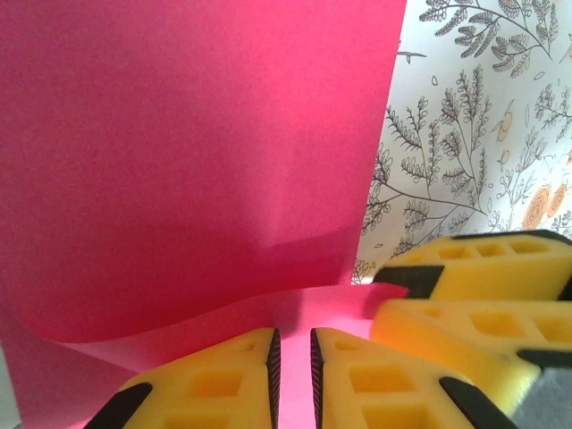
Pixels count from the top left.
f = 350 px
<question>Are the camera and point (272, 70) separated by more than 0.1 metres? Reply YES or NO.</question>
<answer>NO</answer>
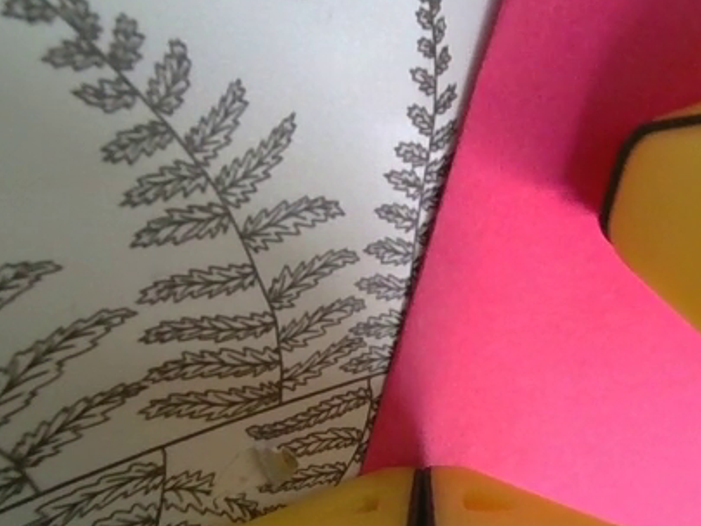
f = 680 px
<question>Are the camera and point (482, 485) separated by more than 0.033 metres? Reply YES or NO.</question>
<answer>YES</answer>
